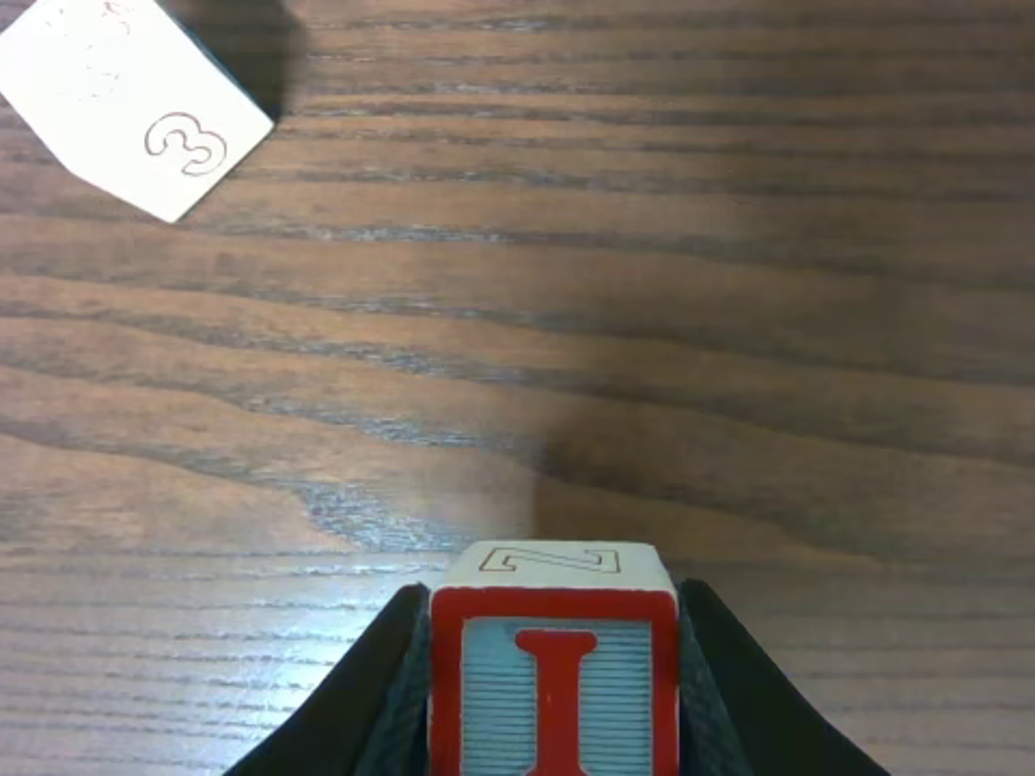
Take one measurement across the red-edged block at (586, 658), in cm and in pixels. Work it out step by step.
Actual size ≈ 2.8 cm
Endpoints: (432, 658), (675, 658)
Size in the image = 675 − 432 = 243 px
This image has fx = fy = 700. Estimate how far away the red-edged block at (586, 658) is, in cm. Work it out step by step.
Distance = focal length × actual size / size in the image = 700 × 2.8 / 243 = 8.1 cm
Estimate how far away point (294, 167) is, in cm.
14.4
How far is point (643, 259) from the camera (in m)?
0.136
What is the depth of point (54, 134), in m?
0.116
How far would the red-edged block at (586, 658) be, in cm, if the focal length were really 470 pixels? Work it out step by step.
Distance = focal length × actual size / size in the image = 470 × 2.8 / 243 = 5.4 cm
